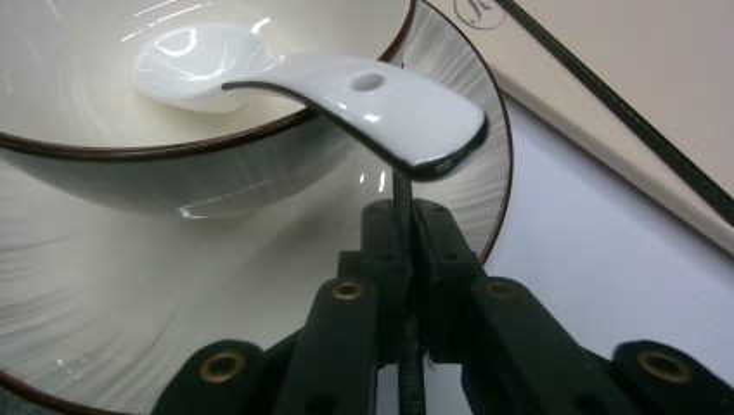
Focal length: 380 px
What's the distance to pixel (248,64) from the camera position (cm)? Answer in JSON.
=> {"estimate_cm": 12.9}
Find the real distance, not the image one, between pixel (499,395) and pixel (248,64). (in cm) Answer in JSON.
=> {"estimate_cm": 12.2}
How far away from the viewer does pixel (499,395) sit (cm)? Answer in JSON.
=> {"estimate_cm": 6.1}
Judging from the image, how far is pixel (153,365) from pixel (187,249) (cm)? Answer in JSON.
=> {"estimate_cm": 3.7}
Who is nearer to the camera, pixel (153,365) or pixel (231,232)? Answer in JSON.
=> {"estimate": "pixel (153,365)"}
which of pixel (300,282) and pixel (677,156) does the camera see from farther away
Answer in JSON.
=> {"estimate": "pixel (677,156)"}
